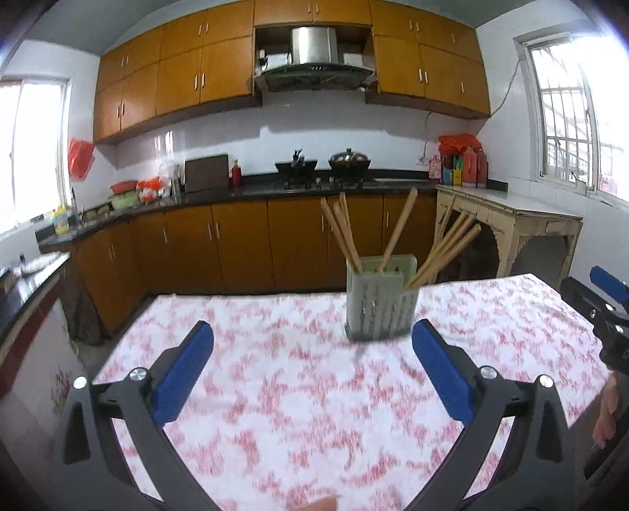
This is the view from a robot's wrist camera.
Which one is closer to the lens, pixel column 333, row 72 or pixel column 306, row 330, in this image? Reply in plain English.
=> Comparing pixel column 333, row 72 with pixel column 306, row 330, the nearer to the camera is pixel column 306, row 330.
Depth of pixel column 351, row 325 from the viewer? Reply in plain English.
=> Seen from the camera, pixel column 351, row 325 lies at a depth of 43 centimeters.
i need the depth for pixel column 313, row 444
Reply in plain English.
=> The distance between the lens and pixel column 313, row 444 is 24 centimeters.
